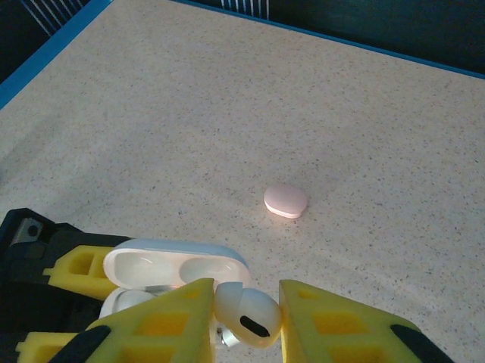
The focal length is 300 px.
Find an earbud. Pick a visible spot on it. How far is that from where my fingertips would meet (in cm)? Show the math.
Where the fingertips would meet: at (248, 294), depth ≈ 9.3 cm
Earbud: at (248, 311), depth ≈ 8.4 cm
Forward = object depth - fingertip depth = 8.4 - 9.3 = -0.9 cm
Right of the fingertips ≈ 0.0 cm
Down from the fingertips ≈ 0.2 cm
Total distance = sqrt(forward^2 + right^2 + down^2) = sqrt((-0.9)^2 + 0.0^2 + 0.2^2) = 0.9 cm
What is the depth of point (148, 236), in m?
0.43
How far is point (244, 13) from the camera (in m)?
0.64
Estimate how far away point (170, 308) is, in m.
0.07
